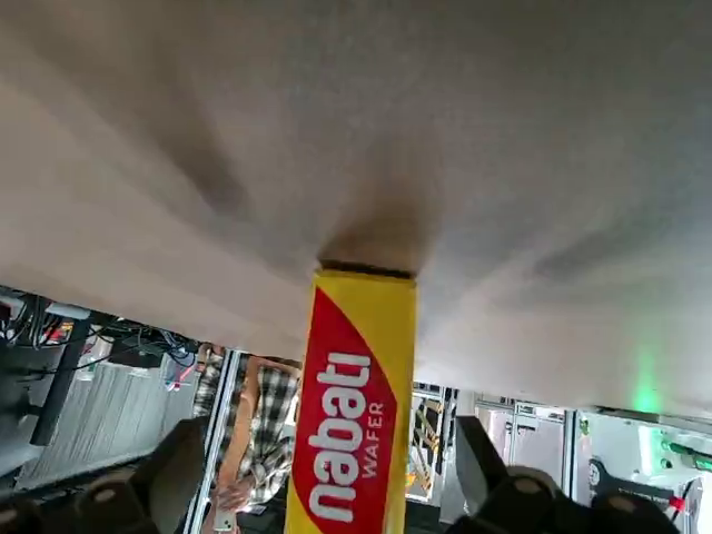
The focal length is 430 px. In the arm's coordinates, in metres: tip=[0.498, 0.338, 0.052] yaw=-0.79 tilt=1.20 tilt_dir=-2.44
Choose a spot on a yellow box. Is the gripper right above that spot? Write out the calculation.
Yellow box: pixel (347, 483)
Where the gripper would land: (361, 278)
Error right in the image ≈ 0.009 m (measured parallel to the ground, though from here the point appears left of the landing spot)
Error up in the image ≈ 0.028 m (measured parallel to the ground, though from here the point appears below the landing spot)
Image right, in the arm's axes = (cos(yaw), sin(yaw)) = (cos(-0.79), sin(-0.79)) = (0.704, -0.710)
Image up, in the arm's axes = (-sin(yaw), cos(yaw)) = (0.710, 0.704)
Move = error right × image right + error up × image up = 0.009 × (0.704, -0.710) + 0.028 × (0.710, 0.704) = (0.026, 0.013) m
Goal = tip + move = (0.498, 0.338) + (0.026, 0.013) = (0.524, 0.351) m
Length of the move = √(0.026² + 0.013²) = 0.029 m
Lined up (within 0.02 m)? 0.029 ≥ 0.02, so no
